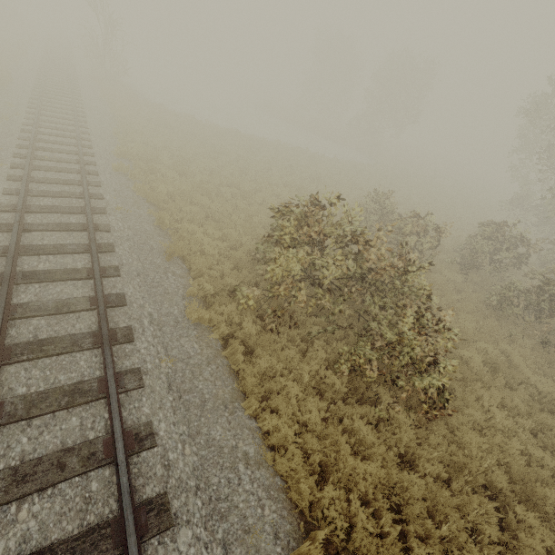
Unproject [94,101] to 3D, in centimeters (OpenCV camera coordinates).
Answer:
(-1243, -1191, 1967)

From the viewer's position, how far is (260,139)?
26.0 m

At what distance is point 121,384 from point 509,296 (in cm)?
1306

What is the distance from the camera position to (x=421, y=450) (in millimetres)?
6134

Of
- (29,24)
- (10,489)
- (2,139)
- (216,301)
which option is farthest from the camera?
(29,24)

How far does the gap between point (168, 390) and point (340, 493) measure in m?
3.45

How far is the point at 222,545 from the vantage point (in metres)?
3.74

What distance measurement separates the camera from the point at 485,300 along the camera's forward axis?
1165 cm

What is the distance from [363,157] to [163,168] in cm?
2965

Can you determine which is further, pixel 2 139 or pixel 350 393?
pixel 2 139

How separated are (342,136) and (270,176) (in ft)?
102

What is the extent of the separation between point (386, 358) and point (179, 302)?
4958mm

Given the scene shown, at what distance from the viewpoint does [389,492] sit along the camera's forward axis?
204 inches

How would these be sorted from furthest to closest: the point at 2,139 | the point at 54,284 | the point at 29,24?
the point at 29,24 → the point at 2,139 → the point at 54,284

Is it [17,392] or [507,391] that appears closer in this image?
[17,392]

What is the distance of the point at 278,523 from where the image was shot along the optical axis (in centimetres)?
414

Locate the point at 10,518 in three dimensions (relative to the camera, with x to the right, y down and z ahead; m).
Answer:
(-3.10, 2.79, 3.30)

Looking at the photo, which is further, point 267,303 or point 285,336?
point 267,303

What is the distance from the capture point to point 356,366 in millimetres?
6631

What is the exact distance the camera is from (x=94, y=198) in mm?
9385

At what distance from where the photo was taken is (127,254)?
25.2 ft

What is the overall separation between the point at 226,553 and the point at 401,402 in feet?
15.6
